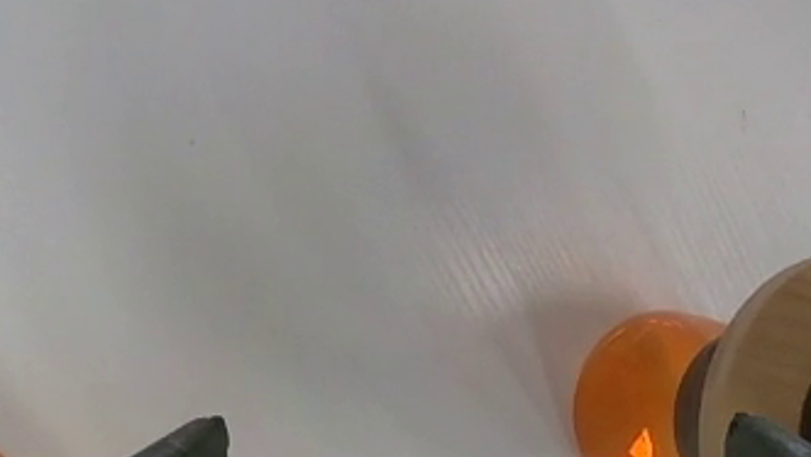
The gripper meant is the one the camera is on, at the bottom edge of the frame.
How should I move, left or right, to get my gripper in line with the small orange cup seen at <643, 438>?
The answer is right.
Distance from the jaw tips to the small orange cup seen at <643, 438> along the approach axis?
13.4 centimeters or so.
